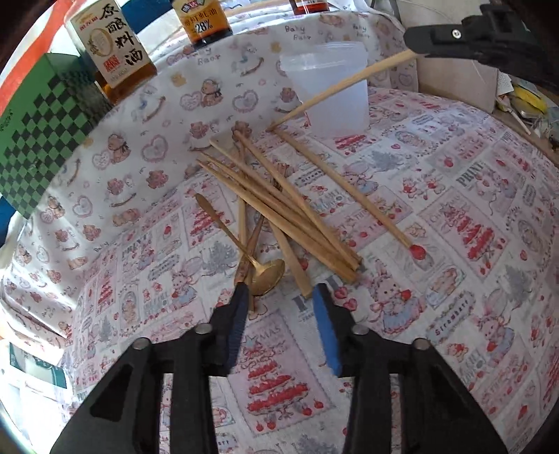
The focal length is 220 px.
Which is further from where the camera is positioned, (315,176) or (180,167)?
(180,167)

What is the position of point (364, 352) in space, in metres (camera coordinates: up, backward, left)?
(-0.042, -0.063, -0.030)

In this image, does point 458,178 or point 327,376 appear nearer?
point 327,376

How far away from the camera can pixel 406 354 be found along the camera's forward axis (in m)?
0.061

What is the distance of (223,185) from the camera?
235 millimetres

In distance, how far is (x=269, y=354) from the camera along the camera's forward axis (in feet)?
0.388

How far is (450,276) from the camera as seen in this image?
0.105 metres

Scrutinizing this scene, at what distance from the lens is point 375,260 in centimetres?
13.2

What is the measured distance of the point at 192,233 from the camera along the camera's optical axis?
0.205 metres

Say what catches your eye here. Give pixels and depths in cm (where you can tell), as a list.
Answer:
- slim gold metal spoon [269,274]: 13.4 cm
- pink printed tablecloth [472,217]

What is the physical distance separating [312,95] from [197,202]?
6.78 inches

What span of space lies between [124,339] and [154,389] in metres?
0.163

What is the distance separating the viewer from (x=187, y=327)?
0.479 ft

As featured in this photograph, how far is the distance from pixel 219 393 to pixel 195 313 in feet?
0.216

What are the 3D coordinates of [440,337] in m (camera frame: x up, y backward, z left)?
(-0.061, -0.088, -0.095)

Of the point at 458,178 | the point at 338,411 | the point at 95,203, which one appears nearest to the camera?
the point at 338,411

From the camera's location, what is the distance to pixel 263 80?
23.1cm
